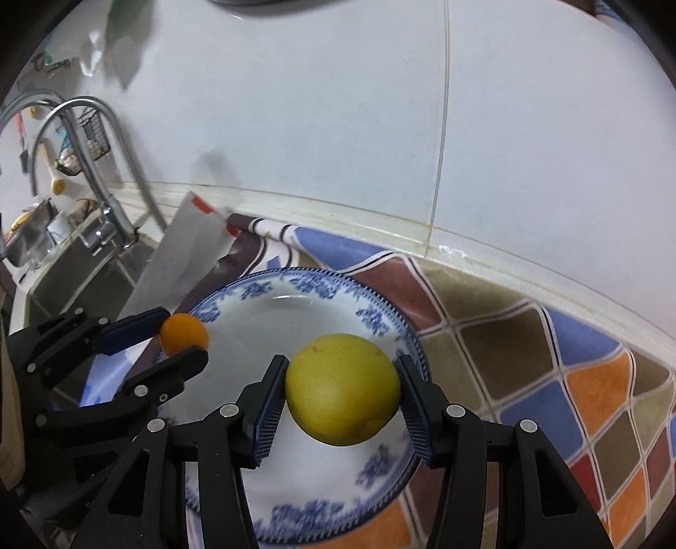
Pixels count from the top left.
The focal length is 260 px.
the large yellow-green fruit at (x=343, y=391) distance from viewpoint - 0.084 metres.
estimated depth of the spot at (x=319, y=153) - 0.184 metres.
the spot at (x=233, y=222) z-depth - 0.255 metres.
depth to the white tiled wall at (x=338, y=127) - 0.159 metres.
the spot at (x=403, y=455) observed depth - 0.130 metres.
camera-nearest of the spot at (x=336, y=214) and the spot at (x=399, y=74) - The spot at (x=399, y=74).
